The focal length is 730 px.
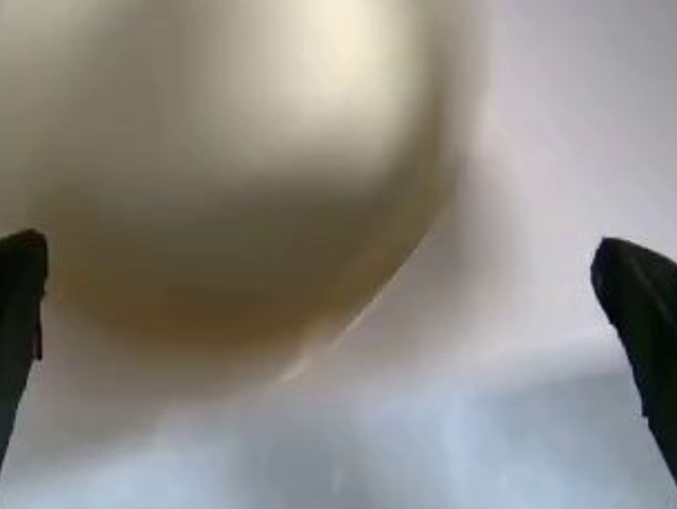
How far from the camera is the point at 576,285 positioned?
18.4cm

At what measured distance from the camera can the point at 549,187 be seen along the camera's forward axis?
186 mm

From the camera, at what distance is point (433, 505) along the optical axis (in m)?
0.570

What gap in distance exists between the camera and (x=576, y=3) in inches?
7.54

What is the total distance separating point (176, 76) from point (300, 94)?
36mm

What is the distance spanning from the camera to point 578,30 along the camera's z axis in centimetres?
19.0

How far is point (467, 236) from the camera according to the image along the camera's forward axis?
191 millimetres

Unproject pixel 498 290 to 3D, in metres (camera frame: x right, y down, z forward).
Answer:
(0.040, 0.009, 0.188)

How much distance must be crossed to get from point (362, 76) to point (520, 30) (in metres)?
0.042

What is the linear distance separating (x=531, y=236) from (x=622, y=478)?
0.431 metres

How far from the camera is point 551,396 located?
0.562 metres

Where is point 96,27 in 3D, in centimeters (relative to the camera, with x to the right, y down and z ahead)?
(-7.1, -6.6, 20.8)

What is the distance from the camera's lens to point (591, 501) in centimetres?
55.1

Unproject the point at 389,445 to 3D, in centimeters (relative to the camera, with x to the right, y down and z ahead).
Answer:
(3.9, 15.2, 57.9)

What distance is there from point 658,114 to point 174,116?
0.412 ft

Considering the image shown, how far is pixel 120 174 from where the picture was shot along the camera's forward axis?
0.208m

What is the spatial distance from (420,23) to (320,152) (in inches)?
1.73
